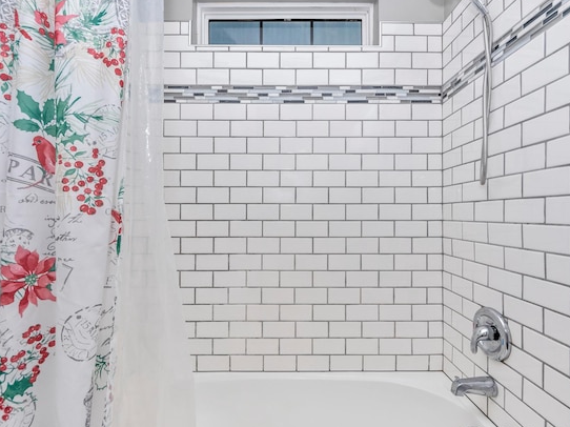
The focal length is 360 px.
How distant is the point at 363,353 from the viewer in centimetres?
160

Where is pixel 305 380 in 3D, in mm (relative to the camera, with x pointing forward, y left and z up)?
(1556, -88, -719)

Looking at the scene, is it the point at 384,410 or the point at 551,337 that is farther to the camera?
the point at 384,410

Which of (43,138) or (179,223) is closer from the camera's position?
(43,138)

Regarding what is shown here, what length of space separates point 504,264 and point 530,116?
0.45m

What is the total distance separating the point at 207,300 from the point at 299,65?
1.11m

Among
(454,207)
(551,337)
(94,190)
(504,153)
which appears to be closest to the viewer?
(94,190)

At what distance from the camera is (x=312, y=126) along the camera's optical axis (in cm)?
161

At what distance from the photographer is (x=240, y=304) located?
160cm

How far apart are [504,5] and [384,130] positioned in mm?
597

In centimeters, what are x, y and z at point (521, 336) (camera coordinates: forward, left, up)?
(105, -68, -36)

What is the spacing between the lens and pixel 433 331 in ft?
5.28

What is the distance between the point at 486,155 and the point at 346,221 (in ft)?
1.97

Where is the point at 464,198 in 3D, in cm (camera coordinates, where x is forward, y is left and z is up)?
(141, -69, 6)

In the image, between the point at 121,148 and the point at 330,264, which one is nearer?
the point at 121,148

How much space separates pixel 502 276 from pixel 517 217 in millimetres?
201

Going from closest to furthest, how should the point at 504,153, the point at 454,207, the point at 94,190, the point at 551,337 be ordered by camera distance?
the point at 94,190
the point at 551,337
the point at 504,153
the point at 454,207

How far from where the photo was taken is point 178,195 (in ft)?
5.26

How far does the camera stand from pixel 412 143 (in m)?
1.63

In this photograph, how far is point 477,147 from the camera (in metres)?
1.32

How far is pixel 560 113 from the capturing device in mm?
913

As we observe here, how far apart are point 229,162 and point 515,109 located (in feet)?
3.49

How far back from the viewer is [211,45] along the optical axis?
5.31 ft
